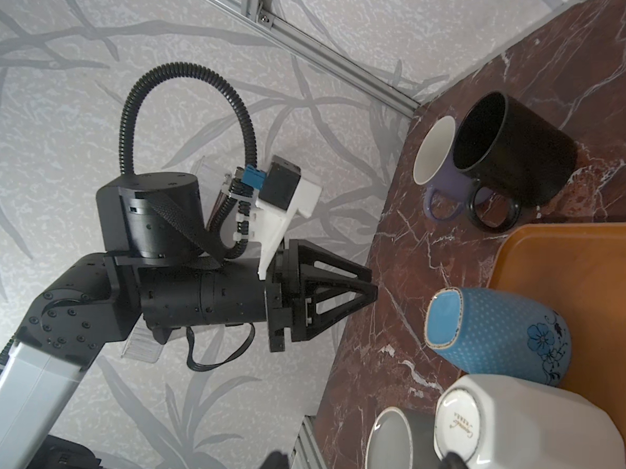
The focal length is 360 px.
Q: When the blue dotted mug near (495, 332) is dragged toward the photo's centre, which side of it trails, left or right?
A: Right.
Q: Which side should I shove the black mug near (516, 157) from, right or left, so it slides out of the frame across the closer side edge?
A: Left.
Q: If the handle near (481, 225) were perfectly sharp in this shot, would any blur on the blue dotted mug near (495, 332) come from it being in front of the focus or behind the focus?
A: In front of the focus.
